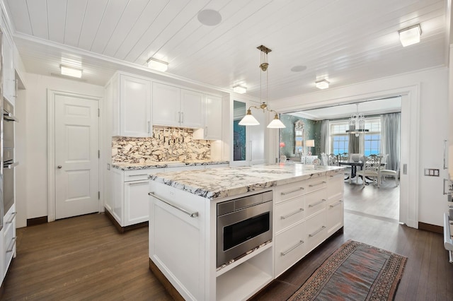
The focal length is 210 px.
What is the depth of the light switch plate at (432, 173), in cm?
306.4
